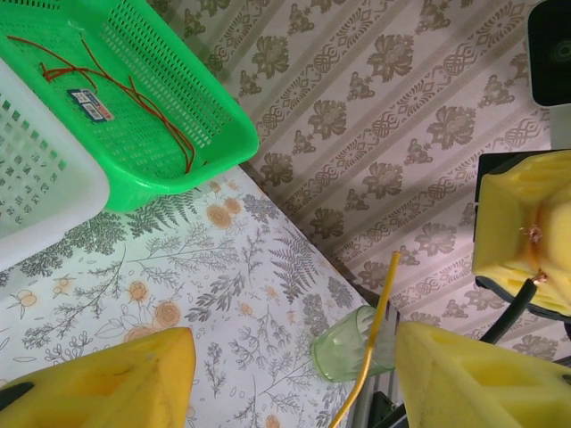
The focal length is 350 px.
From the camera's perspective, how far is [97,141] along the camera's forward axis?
11.84 inches

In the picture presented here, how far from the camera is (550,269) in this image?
0.08 m

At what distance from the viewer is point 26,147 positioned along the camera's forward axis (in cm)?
27.5

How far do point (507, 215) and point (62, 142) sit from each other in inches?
11.81

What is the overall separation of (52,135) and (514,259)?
31.2 centimetres

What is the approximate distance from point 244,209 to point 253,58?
0.26 meters

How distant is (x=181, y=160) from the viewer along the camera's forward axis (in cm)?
51.0

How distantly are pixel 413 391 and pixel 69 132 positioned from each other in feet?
0.99

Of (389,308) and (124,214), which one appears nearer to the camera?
(124,214)

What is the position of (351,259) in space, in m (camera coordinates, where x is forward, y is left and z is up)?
(0.679, -0.124, -0.088)

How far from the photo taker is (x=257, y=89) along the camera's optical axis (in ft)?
1.99

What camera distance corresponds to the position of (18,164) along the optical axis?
28.1cm

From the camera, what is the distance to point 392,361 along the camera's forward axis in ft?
1.36

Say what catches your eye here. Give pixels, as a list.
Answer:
- black cable (513, 312)
- yellow cable (376, 323)
- red cable (132, 91)

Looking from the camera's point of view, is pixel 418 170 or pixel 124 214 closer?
pixel 124 214

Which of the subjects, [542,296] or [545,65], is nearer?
[542,296]

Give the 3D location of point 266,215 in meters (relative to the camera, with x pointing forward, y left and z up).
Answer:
(0.582, 0.037, -0.001)

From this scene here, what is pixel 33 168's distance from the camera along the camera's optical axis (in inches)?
10.98
